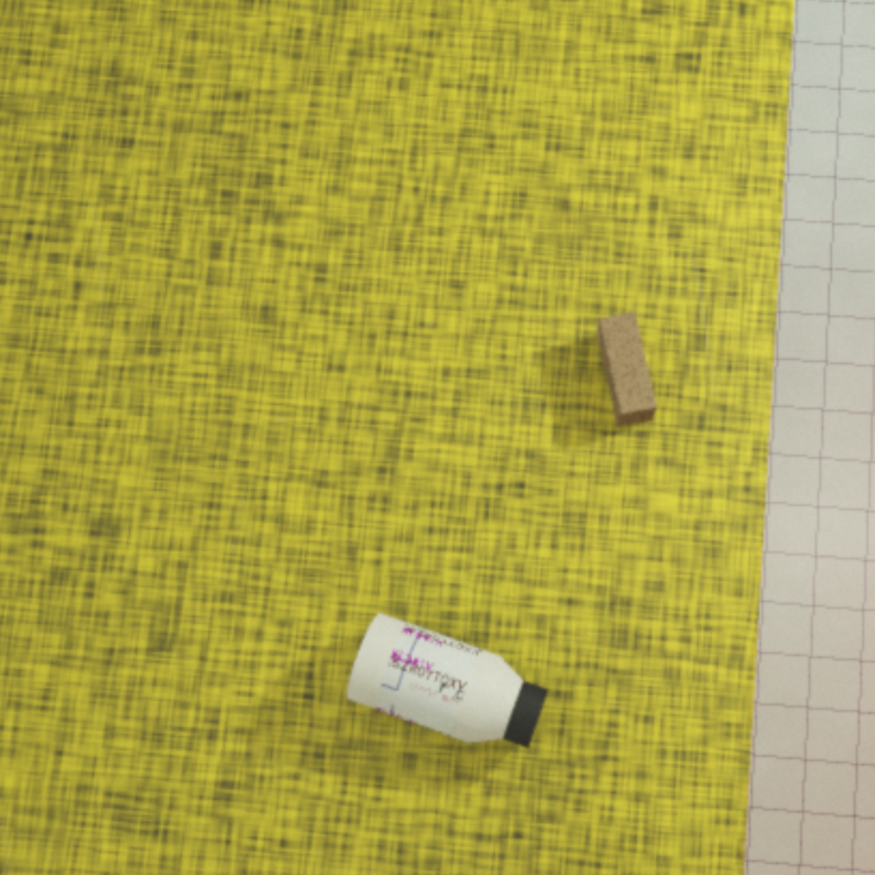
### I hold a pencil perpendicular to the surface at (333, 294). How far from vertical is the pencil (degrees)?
0

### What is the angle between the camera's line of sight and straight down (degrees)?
13

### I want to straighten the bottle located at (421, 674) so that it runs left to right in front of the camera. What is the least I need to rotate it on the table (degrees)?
20

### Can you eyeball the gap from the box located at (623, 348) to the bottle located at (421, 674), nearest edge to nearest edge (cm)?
13.3

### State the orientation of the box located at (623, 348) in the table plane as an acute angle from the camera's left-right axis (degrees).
79

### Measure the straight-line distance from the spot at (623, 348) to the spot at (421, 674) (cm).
19.1

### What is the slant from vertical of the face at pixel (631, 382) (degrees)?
90

